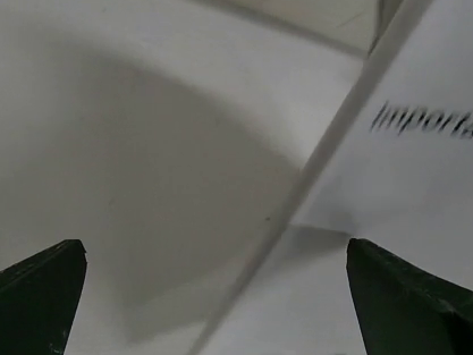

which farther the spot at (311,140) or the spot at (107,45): The spot at (311,140)
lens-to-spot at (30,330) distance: 10.7 centimeters
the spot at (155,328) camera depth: 23.3 centimeters
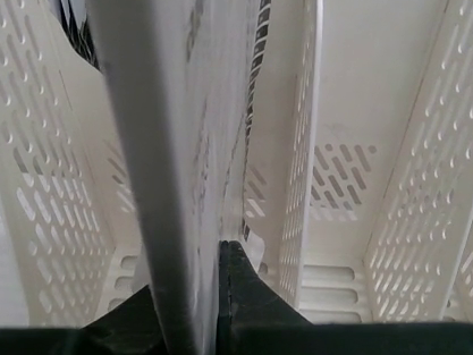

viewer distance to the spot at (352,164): 33.7 centimeters
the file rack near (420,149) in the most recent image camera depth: 28.7 centimeters
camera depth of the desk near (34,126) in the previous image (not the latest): 21.7 centimeters
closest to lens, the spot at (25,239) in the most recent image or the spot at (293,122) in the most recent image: The spot at (25,239) in the most recent image
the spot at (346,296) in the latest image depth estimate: 38.4 centimeters
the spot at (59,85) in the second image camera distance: 29.4 centimeters
